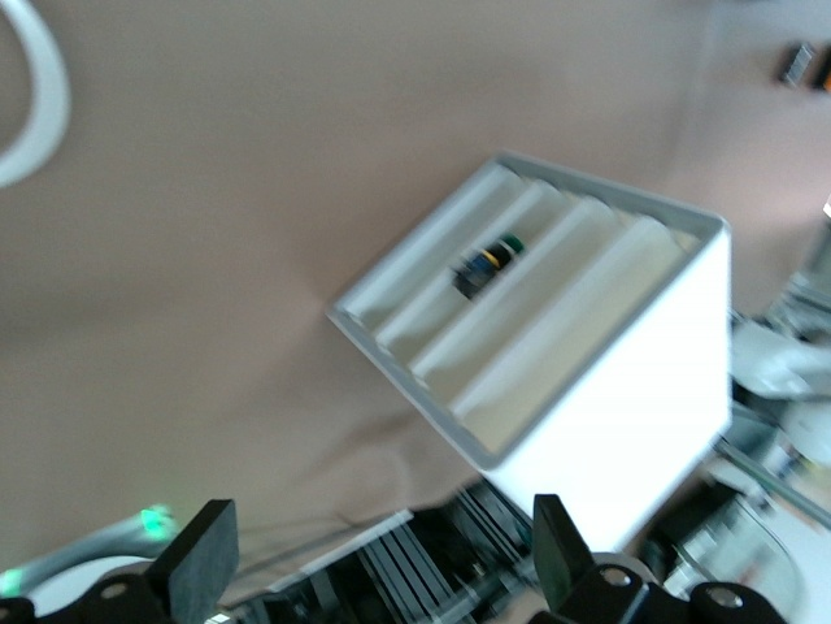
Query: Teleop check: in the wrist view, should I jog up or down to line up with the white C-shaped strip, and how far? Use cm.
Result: Up 17.0cm
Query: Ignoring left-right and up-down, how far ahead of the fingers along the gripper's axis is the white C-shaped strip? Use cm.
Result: 21.3cm
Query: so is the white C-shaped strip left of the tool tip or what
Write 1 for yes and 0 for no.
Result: 1
